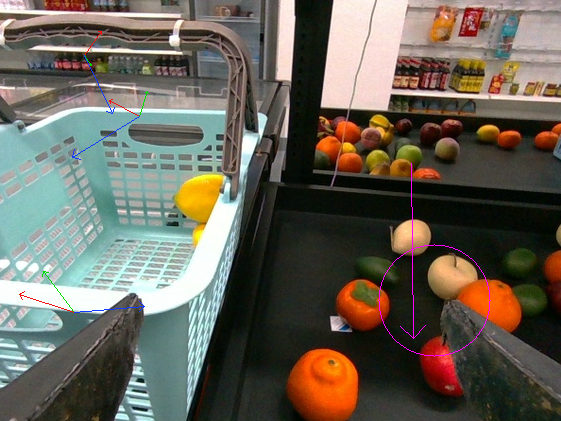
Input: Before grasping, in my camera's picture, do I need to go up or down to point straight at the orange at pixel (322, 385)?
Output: Down.
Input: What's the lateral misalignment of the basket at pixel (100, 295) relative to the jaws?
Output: Left: 8.6 cm.
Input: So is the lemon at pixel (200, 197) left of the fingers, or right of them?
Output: Left.
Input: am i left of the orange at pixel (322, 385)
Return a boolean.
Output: True
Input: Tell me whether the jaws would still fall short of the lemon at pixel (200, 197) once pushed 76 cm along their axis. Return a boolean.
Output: False
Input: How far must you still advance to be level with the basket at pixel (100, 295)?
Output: About 6.5 cm.
